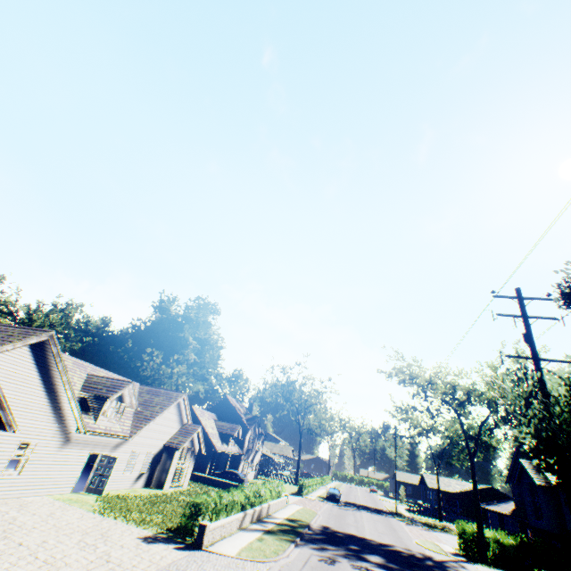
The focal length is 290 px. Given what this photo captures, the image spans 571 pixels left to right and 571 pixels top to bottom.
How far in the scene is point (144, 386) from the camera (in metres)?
29.0

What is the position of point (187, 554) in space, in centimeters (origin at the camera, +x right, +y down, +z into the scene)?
(-425, 1169, 1241)

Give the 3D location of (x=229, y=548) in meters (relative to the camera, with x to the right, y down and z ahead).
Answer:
(-2.73, 12.86, 13.97)

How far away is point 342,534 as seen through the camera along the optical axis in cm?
2238

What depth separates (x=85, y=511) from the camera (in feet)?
49.0

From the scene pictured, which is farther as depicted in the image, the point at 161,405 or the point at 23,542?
the point at 161,405

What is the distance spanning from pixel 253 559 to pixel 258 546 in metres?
2.21

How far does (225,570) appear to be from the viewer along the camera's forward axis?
1153 cm

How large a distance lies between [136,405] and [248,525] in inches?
454

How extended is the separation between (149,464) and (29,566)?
16858 millimetres

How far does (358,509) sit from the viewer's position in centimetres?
3875

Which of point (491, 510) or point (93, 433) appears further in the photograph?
point (491, 510)

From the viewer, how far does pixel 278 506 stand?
87.8 ft

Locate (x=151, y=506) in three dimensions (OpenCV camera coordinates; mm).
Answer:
(-8627, 14188, 18344)

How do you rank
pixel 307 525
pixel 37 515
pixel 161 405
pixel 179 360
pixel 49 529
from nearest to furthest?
pixel 49 529
pixel 37 515
pixel 307 525
pixel 161 405
pixel 179 360

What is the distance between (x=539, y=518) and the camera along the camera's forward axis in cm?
3003

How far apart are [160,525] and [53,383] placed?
9779mm

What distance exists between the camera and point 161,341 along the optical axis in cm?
7125

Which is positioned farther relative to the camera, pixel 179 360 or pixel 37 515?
pixel 179 360

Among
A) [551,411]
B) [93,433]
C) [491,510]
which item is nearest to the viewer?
[551,411]

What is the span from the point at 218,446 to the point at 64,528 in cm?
2594

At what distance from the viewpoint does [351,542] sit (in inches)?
808

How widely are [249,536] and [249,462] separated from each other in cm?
3396
